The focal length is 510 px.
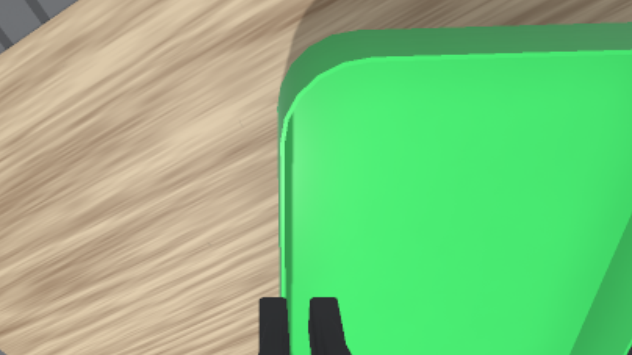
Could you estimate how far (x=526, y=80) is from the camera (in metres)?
0.28

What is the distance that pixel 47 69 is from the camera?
9.85 inches

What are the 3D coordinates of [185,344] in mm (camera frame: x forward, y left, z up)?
(363, 96, -122)

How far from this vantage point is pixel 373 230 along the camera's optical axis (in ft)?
1.05

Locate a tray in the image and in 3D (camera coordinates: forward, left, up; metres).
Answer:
(493, 210), at (0.321, -0.106, -0.020)

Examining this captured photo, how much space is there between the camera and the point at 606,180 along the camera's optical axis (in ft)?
1.04

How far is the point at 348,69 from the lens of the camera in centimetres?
26.5

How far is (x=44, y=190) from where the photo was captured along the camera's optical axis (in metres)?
0.29

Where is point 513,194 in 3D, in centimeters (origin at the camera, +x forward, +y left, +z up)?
(31.7, -11.6, -1.0)

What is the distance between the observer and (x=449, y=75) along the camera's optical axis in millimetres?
273

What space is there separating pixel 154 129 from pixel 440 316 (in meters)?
0.23

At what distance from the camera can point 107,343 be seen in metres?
0.36
